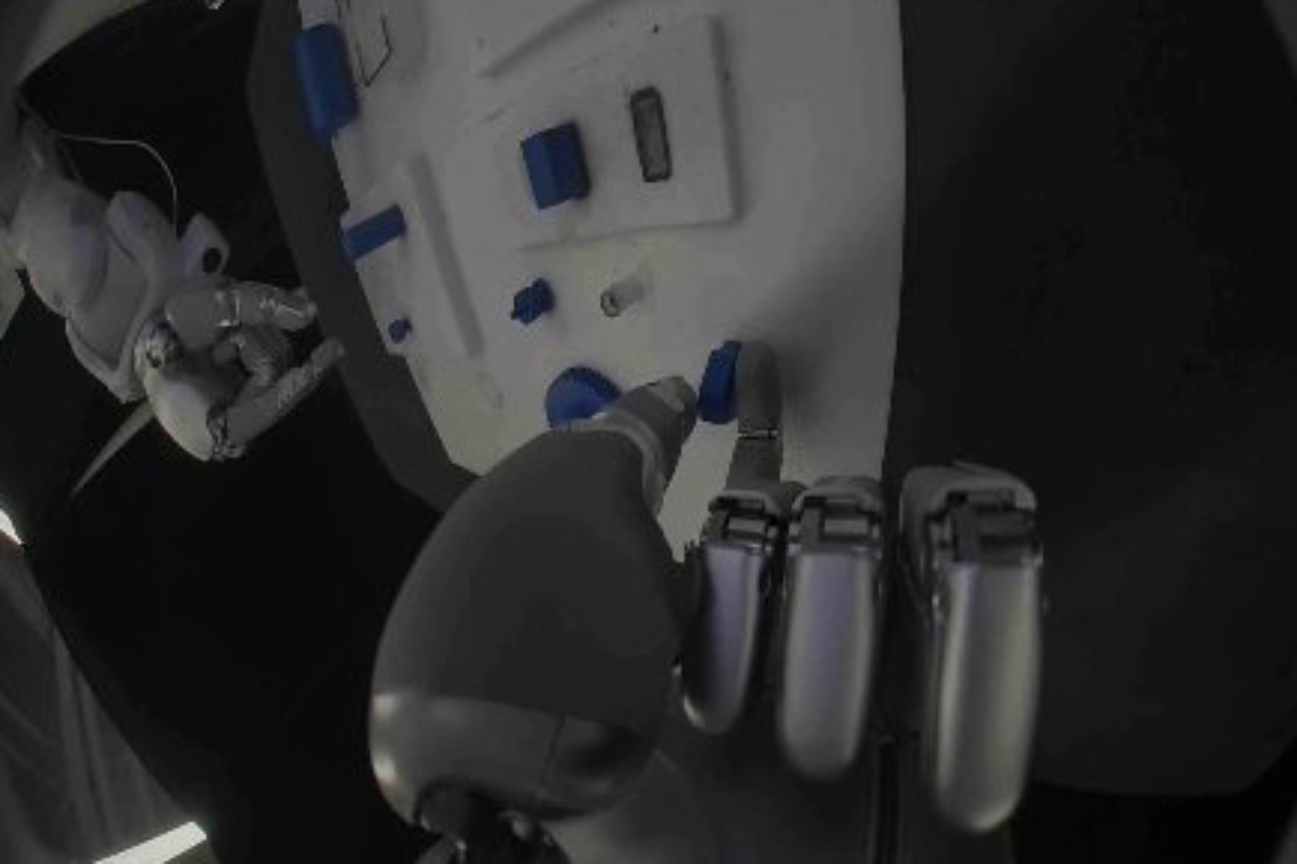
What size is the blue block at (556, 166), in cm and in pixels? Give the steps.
Actual span ≈ 2.0 cm
Edges: (547, 132), (565, 198)
Apparent span = √((565 - 547)² + (198 - 132)²) = 68 px
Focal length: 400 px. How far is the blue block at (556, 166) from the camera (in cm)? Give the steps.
Distance = focal length · actual span / apparent span = 400 · 2.0 / 68 = 11.8 cm
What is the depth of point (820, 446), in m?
0.154
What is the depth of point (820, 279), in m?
0.122
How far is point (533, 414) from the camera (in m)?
0.248
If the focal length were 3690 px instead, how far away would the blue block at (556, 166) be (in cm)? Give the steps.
Distance = focal length · actual span / apparent span = 3690 · 2.0 / 68 = 108.5 cm
